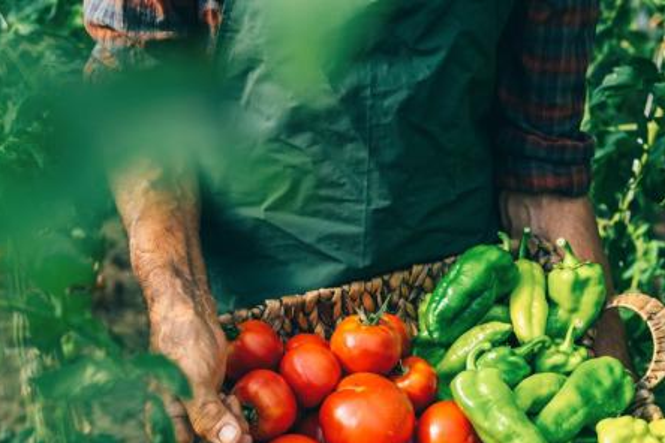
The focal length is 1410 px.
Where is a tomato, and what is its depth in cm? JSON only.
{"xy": [366, 416], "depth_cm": 110.1}
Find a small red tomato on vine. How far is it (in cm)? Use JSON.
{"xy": [265, 403], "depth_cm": 108.0}
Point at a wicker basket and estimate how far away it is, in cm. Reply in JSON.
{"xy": [405, 306], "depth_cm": 125.1}
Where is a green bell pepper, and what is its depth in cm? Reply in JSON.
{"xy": [505, 424], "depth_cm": 112.9}
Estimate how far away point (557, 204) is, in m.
1.251
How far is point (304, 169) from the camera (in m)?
1.121
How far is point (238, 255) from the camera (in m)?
1.187
